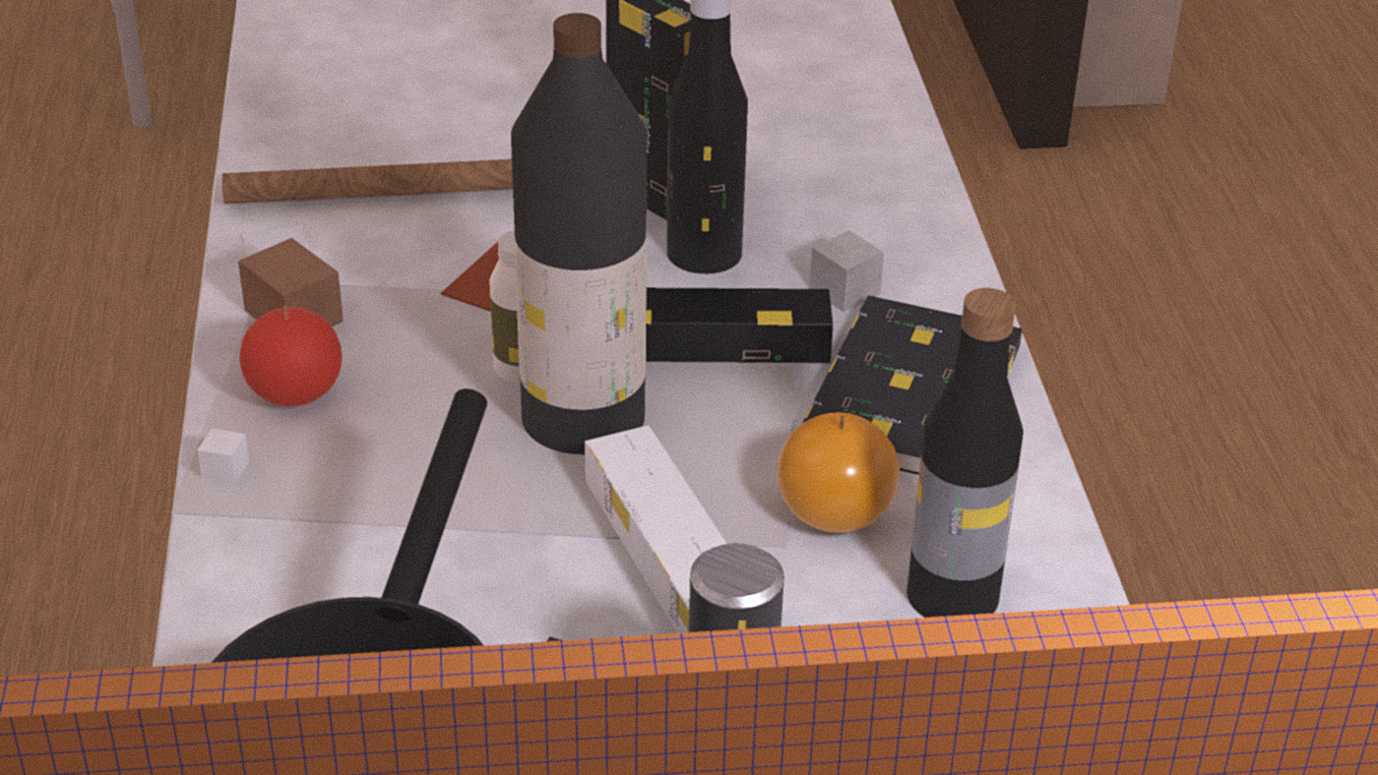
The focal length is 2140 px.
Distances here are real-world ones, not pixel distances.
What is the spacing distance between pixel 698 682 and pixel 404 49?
1.288 metres

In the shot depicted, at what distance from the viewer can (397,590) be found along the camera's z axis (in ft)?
4.053

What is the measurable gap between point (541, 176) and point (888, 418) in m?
0.316

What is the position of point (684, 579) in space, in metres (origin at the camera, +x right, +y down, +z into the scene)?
(-0.003, 0.120, 1.333)

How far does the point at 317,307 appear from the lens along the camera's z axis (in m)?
1.580

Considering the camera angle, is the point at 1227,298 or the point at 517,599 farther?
the point at 1227,298

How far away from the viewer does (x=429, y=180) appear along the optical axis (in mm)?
1735

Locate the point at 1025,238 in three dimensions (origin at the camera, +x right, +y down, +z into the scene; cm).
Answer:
(47.9, -21.3, 304.5)

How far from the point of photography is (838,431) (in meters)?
1.393

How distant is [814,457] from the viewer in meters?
1.384

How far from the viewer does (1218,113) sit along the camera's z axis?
3337 mm

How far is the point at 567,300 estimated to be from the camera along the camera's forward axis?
1.407 meters

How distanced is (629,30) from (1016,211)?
1535 millimetres

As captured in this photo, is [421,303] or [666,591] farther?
[421,303]

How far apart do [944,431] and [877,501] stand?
0.412 feet

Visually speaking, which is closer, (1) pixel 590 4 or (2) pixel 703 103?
(2) pixel 703 103

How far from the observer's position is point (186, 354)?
279.0cm
